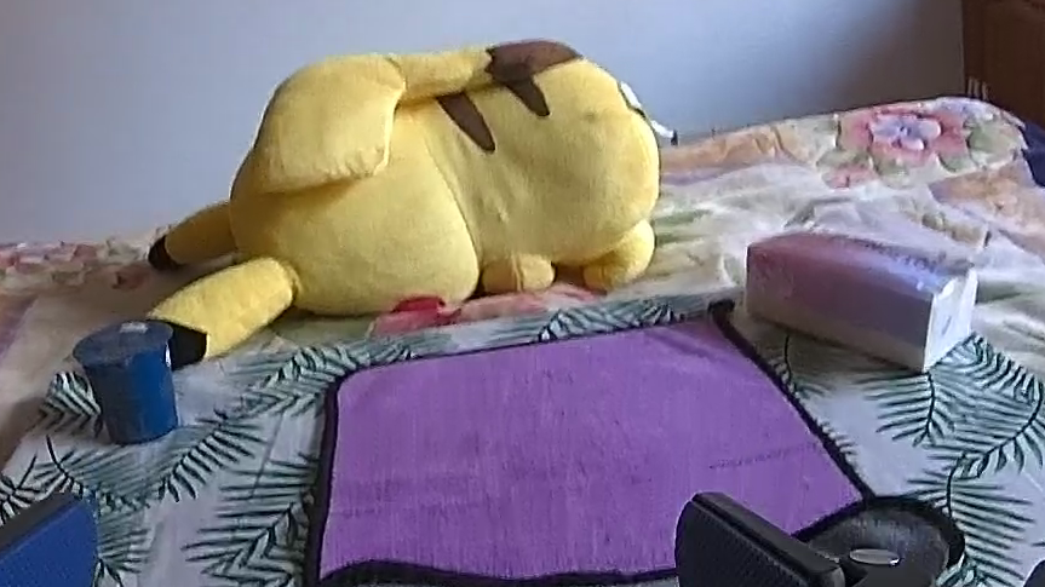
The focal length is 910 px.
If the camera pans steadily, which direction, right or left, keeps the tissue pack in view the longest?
right
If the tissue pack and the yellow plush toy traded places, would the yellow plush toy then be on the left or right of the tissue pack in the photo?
right
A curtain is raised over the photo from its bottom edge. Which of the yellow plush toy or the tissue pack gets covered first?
the tissue pack
